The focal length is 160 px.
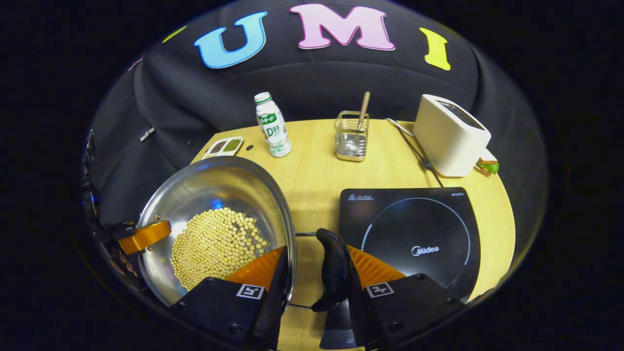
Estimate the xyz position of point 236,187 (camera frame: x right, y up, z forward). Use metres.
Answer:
(-0.102, -0.012, 0.192)

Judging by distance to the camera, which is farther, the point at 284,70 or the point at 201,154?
the point at 201,154

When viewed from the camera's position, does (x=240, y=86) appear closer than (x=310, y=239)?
No

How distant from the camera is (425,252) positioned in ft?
0.548

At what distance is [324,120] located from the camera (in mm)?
572

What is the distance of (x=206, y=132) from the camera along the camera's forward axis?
672 millimetres

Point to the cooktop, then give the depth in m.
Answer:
(414,239), 0.189 m

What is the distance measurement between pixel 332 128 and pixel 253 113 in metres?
0.382

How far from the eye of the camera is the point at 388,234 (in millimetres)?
208

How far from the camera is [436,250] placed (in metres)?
0.161

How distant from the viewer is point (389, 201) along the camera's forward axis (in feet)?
0.809

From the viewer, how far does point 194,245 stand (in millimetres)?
166

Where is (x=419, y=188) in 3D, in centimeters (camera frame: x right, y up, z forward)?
(20.2, -1.9, 24.8)

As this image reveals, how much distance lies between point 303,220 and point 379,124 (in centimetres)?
46.6

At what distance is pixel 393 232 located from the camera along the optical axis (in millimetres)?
208

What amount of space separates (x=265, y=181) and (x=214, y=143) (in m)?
0.567

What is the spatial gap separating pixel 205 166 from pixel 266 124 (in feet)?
0.734

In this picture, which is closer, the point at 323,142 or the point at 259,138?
the point at 323,142
